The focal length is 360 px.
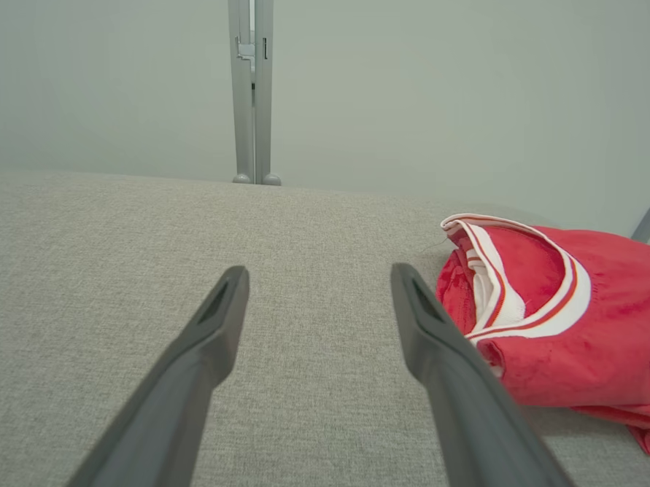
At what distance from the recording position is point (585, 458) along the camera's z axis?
190 millimetres

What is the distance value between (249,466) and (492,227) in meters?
0.24

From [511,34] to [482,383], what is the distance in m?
0.74

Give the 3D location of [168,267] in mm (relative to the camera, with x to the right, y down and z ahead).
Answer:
(-120, 19, 267)

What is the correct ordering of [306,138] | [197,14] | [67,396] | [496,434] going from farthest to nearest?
[306,138] > [197,14] > [67,396] > [496,434]

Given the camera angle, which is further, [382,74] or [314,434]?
[382,74]

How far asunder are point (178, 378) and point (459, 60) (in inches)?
28.37

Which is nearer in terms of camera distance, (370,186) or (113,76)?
(113,76)

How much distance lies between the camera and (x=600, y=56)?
659mm

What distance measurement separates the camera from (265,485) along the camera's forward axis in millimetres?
160

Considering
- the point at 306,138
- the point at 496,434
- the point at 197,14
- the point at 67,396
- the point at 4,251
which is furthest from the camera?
the point at 306,138

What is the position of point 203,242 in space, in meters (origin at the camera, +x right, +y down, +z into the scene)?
(-0.104, -0.001, 0.300)

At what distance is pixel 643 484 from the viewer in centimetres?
18.2

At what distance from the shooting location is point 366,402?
0.20 meters

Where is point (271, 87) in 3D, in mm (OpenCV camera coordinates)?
(-98, -280, 638)

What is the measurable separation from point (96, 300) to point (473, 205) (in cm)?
39.9

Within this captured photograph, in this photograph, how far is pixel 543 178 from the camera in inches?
31.00

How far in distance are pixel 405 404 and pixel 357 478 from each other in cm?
5.0

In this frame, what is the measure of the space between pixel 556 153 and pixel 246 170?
0.64 metres

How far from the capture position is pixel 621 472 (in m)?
0.19

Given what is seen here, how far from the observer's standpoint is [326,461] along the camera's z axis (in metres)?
0.17

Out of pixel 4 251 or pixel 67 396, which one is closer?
pixel 67 396

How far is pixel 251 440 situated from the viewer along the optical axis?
174mm
